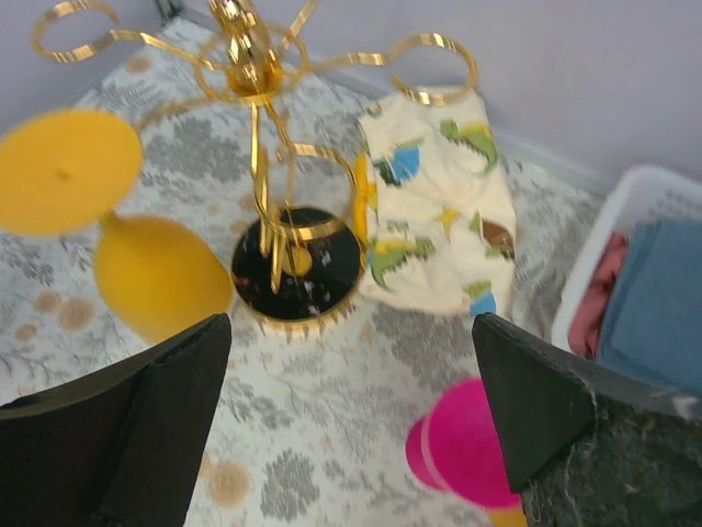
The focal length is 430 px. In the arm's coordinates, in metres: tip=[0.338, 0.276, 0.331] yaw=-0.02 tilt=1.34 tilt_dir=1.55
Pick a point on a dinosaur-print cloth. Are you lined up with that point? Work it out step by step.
Dinosaur-print cloth: pixel (440, 213)
Going straight down, the gripper lands at: (355, 429)
Error right in the image ≈ 0.098 m
Error up in the image ≈ 0.233 m
Image right, in the arm's axes = (cos(yaw), sin(yaw)) = (cos(-0.02), sin(-0.02)) = (1.000, -0.020)
Image up, in the arm's axes = (-sin(yaw), cos(yaw)) = (0.020, 1.000)
Move = error right × image right + error up × image up = 0.098 × (1.000, -0.020) + 0.233 × (0.020, 1.000) = (0.103, 0.231) m
Goal = tip + move = (0.338, 0.276) + (0.103, 0.231) = (0.441, 0.507) m
Distance to move = √(0.103² + 0.231²) = 0.253 m
Lined up (within 0.02 m)? 0.253 ≥ 0.02, so no
